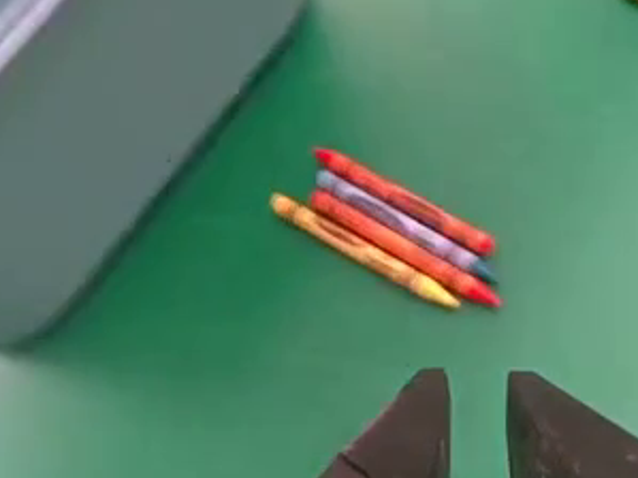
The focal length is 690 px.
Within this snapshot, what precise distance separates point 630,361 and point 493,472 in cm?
6.7

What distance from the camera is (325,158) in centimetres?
31.3

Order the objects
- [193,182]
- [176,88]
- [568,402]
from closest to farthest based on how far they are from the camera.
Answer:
[568,402] < [176,88] < [193,182]

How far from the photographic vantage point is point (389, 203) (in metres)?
0.297

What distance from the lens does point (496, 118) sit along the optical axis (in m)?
0.302

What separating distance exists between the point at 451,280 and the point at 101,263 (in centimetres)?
15.5

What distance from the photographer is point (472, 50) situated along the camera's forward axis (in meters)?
0.320

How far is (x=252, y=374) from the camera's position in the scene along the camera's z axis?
28.8 centimetres

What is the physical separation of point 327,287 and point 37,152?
118 mm

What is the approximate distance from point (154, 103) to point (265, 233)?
7.0 centimetres

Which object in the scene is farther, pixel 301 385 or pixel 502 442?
pixel 301 385

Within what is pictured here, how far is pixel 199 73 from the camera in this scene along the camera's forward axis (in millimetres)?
303

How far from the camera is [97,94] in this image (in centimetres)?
26.0

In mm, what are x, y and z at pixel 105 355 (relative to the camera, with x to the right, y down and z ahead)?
(-91, 51, 311)

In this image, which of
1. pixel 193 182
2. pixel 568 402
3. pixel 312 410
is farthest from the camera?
pixel 193 182

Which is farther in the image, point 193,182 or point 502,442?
point 193,182

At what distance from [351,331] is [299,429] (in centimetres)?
4.4

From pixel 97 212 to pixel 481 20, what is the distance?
19.2 centimetres

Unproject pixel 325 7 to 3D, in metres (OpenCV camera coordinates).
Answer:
(0.004, -0.115, 0.353)

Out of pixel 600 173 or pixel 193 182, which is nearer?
pixel 600 173

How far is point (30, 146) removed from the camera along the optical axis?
0.248 meters

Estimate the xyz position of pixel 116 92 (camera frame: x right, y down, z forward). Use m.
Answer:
(-0.073, -0.053, 0.268)

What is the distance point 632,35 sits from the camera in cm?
29.9
